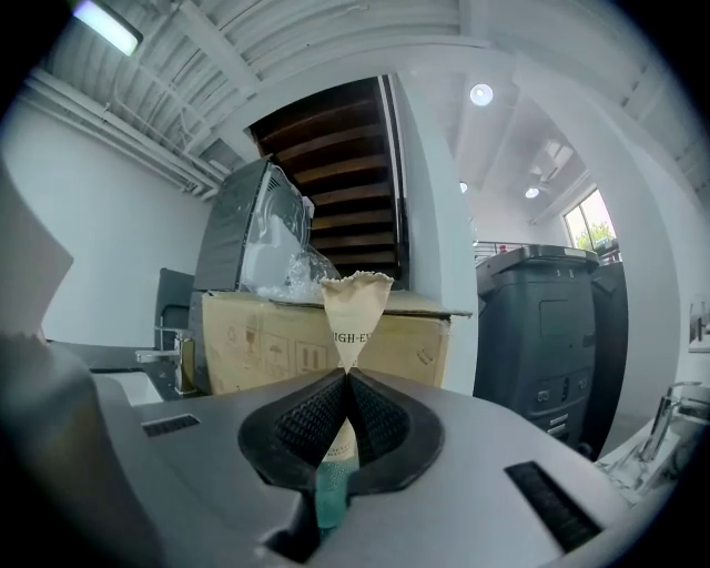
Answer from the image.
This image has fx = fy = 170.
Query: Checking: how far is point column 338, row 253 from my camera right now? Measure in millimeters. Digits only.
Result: 2207
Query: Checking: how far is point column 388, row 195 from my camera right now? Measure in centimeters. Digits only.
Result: 148.3
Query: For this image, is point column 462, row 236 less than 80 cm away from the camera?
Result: Yes
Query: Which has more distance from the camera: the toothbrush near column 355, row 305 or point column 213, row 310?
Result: point column 213, row 310
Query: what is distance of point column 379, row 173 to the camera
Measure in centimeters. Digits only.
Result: 138.9
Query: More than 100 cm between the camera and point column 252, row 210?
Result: No
